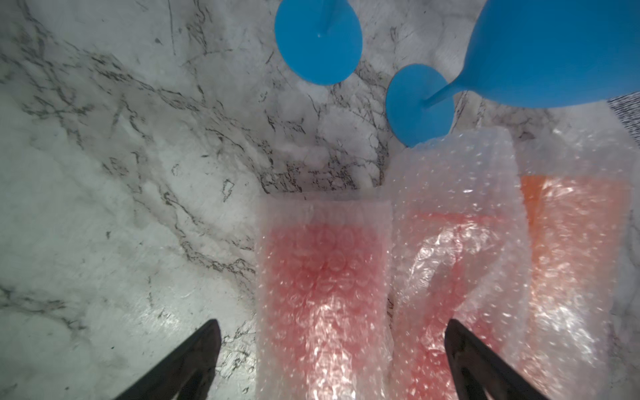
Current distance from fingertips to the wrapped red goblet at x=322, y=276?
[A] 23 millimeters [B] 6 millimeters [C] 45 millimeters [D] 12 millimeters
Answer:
A
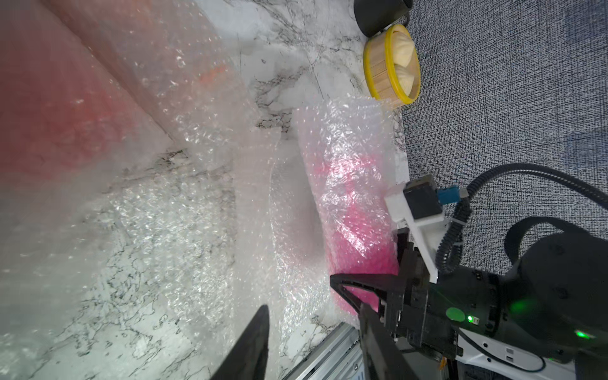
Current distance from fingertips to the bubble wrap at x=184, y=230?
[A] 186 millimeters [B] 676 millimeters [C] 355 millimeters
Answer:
A
